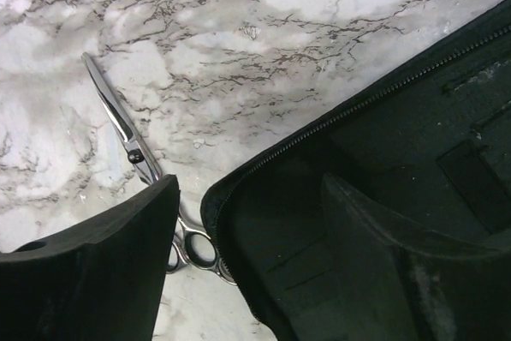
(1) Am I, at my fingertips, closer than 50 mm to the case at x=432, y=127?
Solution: no
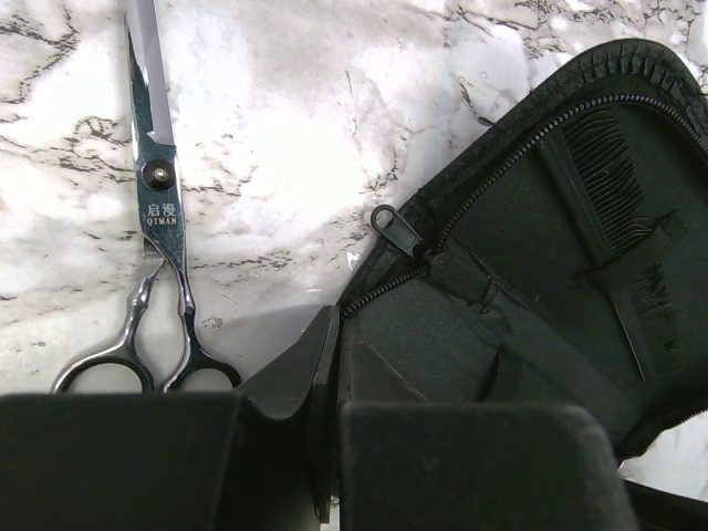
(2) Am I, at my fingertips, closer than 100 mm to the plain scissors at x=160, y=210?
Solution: yes
